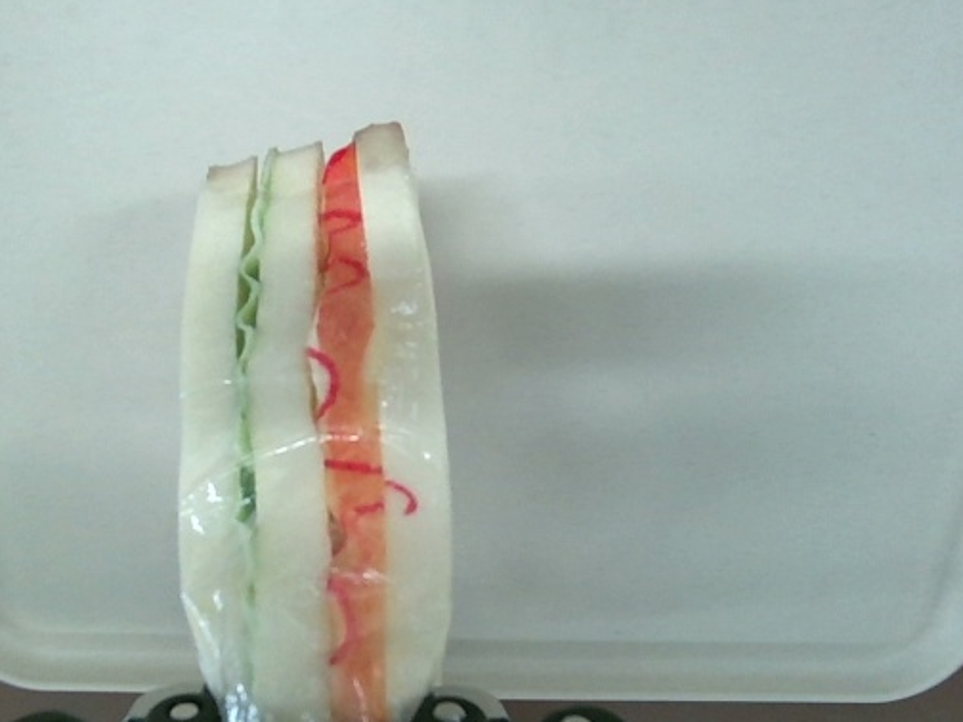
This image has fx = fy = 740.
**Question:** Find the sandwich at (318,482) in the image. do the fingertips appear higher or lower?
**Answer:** lower

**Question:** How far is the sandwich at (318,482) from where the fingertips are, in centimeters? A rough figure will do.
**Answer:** 6

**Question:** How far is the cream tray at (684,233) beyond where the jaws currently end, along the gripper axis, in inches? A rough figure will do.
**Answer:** 3

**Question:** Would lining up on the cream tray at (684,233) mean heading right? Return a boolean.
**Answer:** true

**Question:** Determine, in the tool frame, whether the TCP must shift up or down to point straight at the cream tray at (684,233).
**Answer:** up

